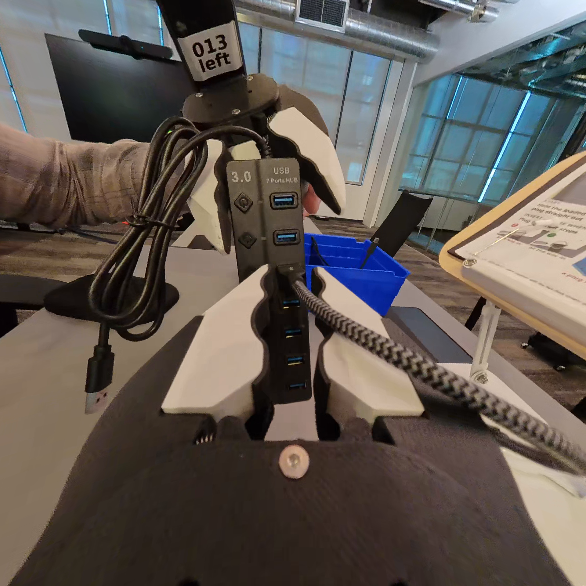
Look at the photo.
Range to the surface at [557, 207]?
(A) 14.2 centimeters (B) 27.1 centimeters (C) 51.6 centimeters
B
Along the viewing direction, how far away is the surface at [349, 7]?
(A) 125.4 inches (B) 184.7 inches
A
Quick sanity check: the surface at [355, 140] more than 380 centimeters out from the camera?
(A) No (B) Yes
B
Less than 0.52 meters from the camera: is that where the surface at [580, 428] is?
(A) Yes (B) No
A
